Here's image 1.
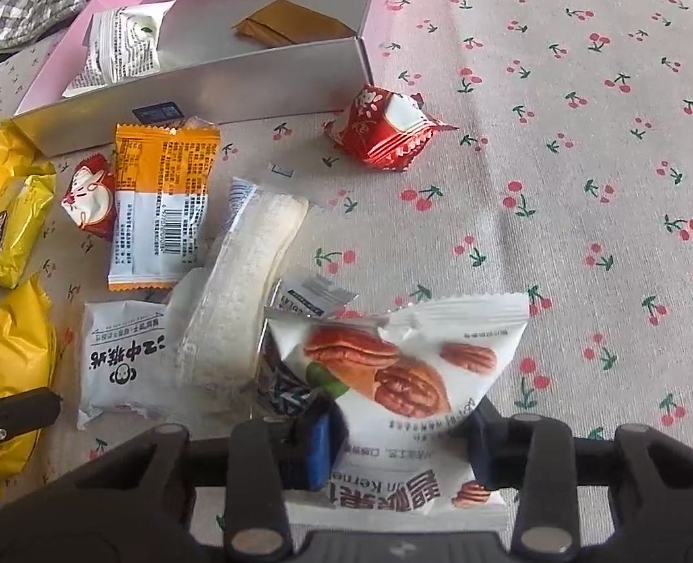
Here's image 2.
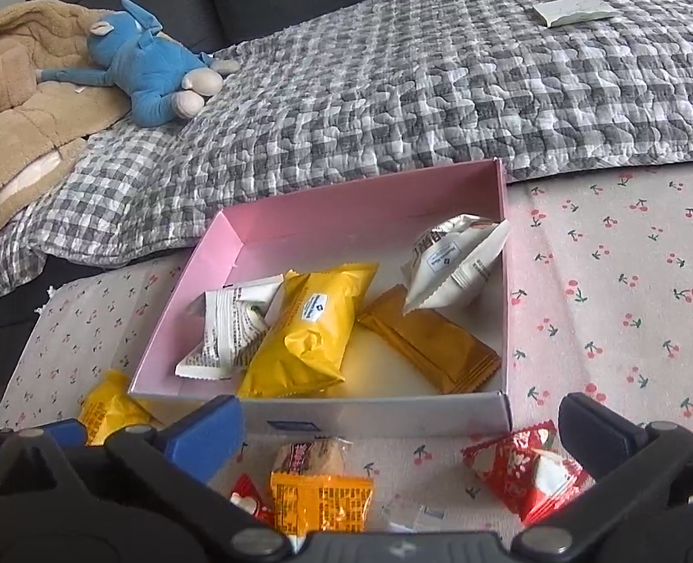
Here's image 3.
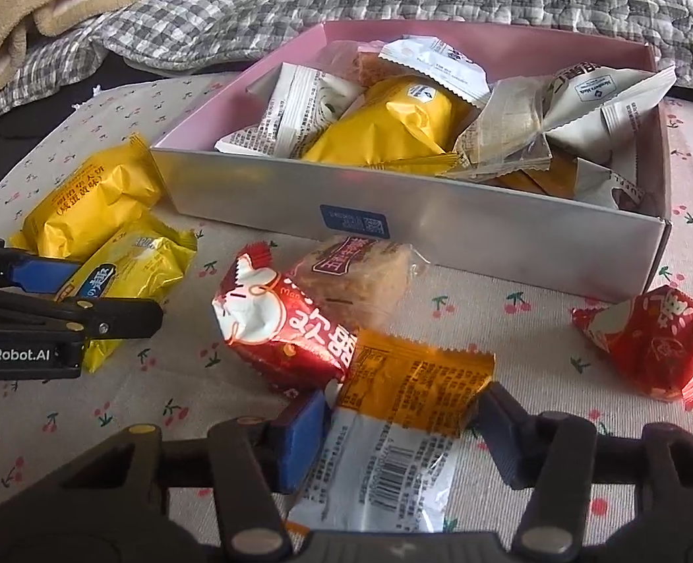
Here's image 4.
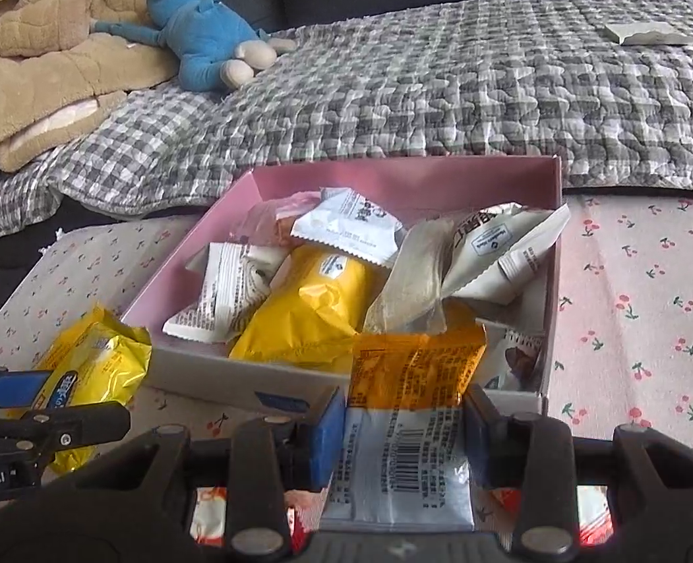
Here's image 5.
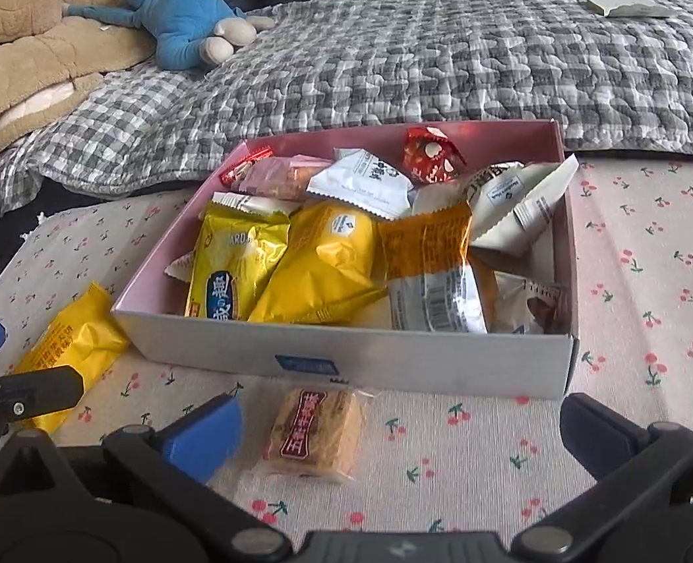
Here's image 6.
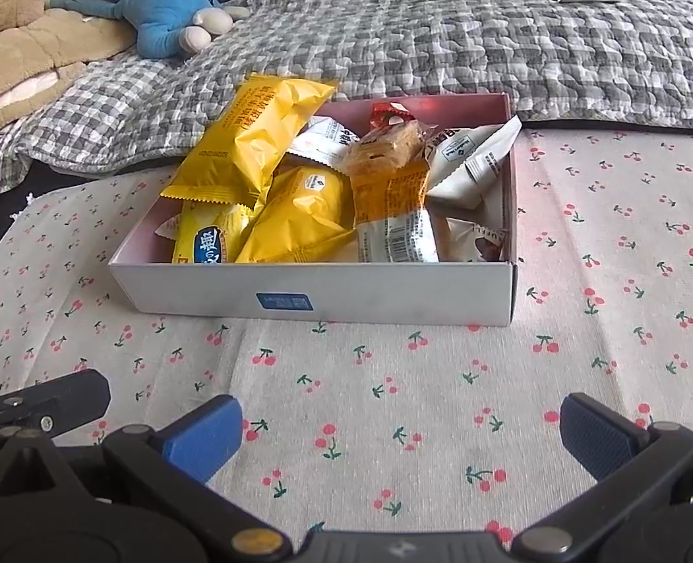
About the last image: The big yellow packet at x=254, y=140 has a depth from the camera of 0.28 m.
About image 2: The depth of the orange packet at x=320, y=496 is 0.22 m.
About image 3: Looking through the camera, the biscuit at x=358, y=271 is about 0.18 m away.
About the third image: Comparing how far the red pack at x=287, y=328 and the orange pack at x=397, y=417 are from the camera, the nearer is the orange pack.
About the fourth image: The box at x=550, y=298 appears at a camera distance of 0.22 m.
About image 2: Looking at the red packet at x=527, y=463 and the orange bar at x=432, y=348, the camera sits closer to the red packet.
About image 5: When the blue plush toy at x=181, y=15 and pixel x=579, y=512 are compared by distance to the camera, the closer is pixel x=579, y=512.
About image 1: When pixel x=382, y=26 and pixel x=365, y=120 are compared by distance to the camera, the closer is pixel x=365, y=120.
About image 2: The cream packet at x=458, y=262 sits 0.28 m from the camera.
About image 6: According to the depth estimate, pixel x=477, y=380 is 0.24 m from the camera.
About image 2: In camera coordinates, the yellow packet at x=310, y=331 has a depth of 0.30 m.
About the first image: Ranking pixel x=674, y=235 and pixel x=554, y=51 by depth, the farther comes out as pixel x=554, y=51.
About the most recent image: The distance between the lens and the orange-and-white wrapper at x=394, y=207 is 0.26 m.
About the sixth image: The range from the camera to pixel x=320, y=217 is 0.29 m.
